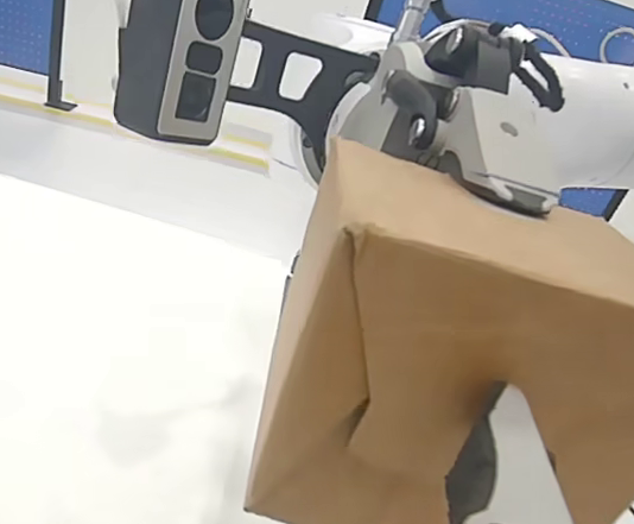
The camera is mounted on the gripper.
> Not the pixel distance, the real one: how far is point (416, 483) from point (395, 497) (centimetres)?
The distance is about 0.7 centimetres.
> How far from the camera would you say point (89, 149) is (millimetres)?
Close to 2600 millimetres.
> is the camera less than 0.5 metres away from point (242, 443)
Yes
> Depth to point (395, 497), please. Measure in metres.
I'd estimate 0.138 metres.
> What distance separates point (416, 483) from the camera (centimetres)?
I'd say 13.6 centimetres.
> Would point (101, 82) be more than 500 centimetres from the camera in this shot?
No
